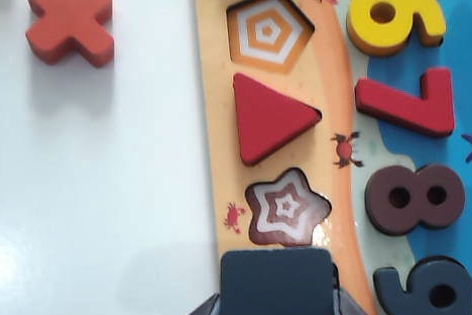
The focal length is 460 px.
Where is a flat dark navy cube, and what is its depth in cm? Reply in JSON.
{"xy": [276, 306], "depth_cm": 11.2}
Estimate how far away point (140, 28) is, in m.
0.170
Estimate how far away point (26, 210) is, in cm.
15.6
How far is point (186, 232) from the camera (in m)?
0.170
